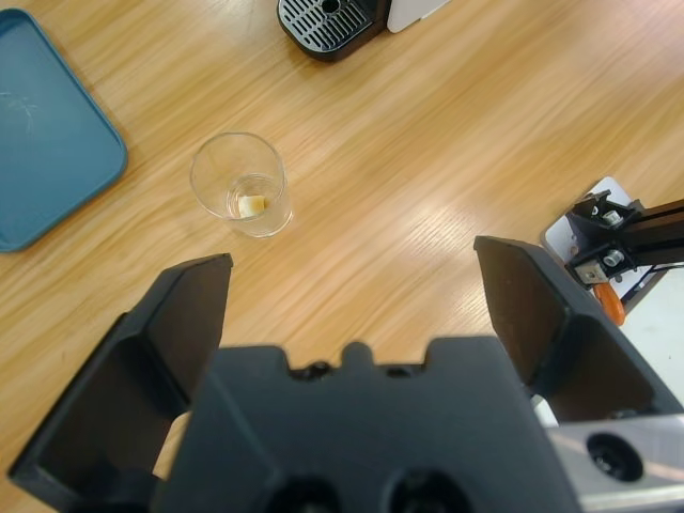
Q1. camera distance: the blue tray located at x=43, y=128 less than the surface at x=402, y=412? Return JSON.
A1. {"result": false}

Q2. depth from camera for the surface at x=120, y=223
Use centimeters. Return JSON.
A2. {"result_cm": 31.7}

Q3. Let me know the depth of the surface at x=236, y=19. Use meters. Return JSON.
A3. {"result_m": 0.338}

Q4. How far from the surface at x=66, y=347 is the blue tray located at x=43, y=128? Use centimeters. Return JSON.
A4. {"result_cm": 22.5}

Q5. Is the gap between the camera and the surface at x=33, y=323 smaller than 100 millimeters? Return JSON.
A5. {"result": false}

